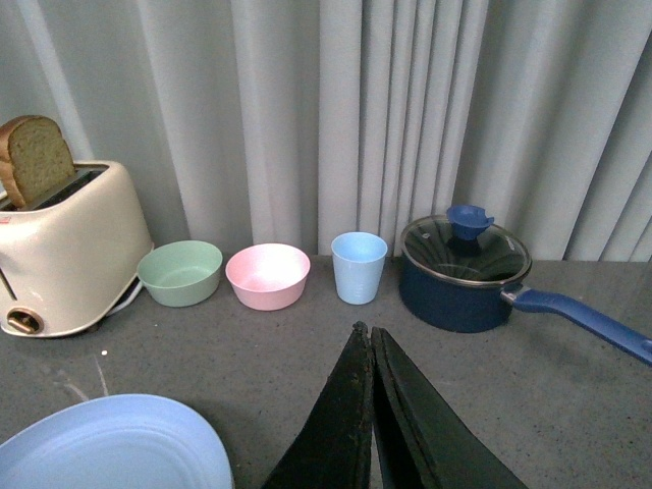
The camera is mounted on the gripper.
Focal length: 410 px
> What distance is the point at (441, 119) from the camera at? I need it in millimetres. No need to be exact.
554 millimetres
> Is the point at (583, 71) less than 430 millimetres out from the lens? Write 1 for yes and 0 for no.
0
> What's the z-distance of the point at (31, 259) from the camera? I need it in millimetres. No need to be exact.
439 millimetres
